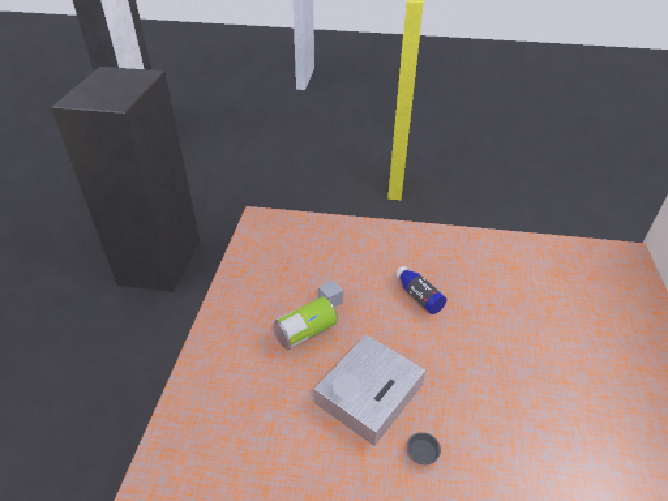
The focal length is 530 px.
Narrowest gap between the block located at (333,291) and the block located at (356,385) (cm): 13.1
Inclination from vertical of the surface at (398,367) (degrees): 90
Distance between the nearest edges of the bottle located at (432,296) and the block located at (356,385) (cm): 15.5
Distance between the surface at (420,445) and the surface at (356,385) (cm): 15.1
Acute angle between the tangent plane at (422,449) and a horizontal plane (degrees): 0
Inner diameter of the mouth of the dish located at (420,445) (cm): 5.3
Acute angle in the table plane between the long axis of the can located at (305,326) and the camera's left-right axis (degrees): 35
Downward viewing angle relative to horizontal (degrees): 41
